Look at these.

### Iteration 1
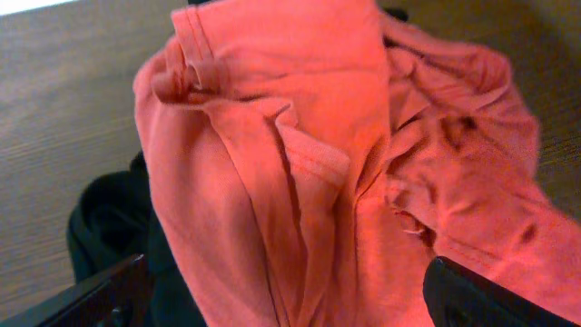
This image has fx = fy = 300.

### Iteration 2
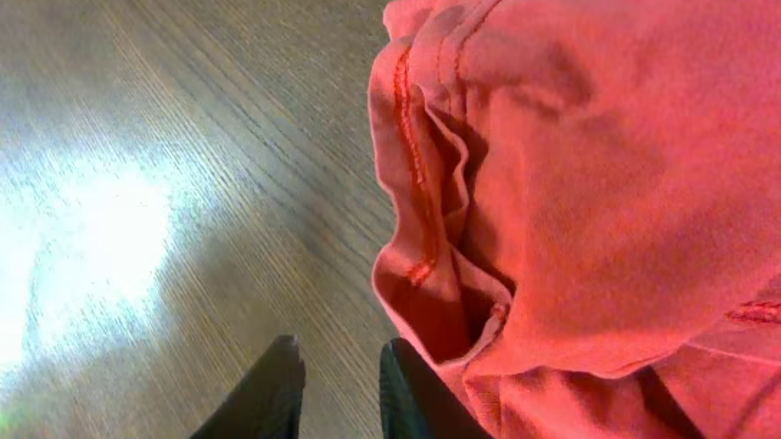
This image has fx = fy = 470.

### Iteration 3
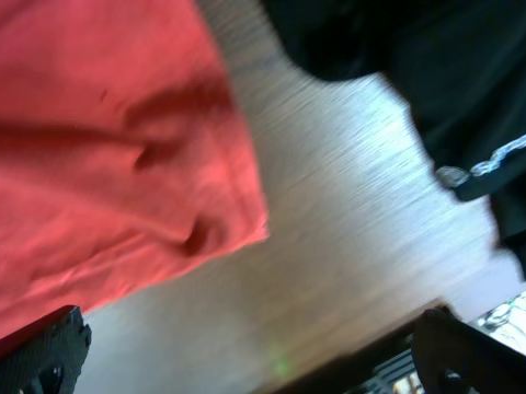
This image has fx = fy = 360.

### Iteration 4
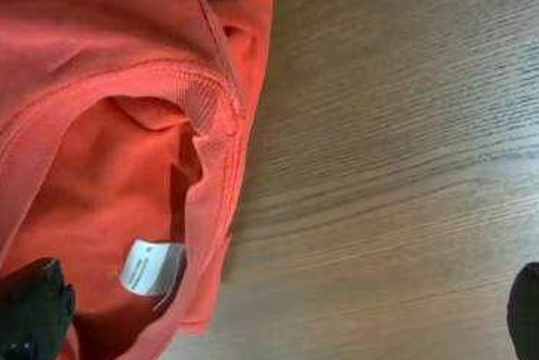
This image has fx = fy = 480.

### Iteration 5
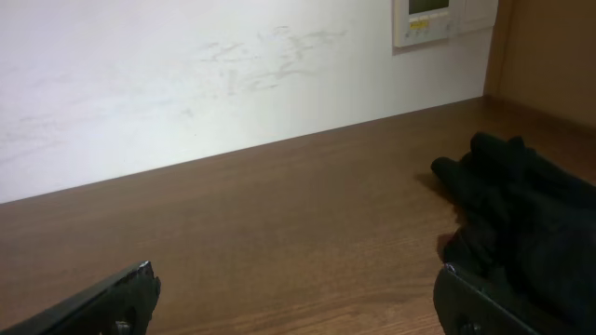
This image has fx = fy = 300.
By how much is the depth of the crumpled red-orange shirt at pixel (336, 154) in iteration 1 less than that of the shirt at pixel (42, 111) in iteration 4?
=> 4.6cm
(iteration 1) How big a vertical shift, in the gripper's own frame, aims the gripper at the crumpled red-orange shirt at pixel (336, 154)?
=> 2.1cm up
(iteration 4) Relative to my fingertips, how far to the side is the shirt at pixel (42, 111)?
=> 9.0cm to the left
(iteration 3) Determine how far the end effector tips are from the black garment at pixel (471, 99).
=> approximately 17.9cm
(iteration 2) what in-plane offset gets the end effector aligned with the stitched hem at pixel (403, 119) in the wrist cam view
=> 2.1cm to the right and 2.9cm up
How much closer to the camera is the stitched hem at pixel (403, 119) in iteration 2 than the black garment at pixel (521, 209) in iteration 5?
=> 14.2cm
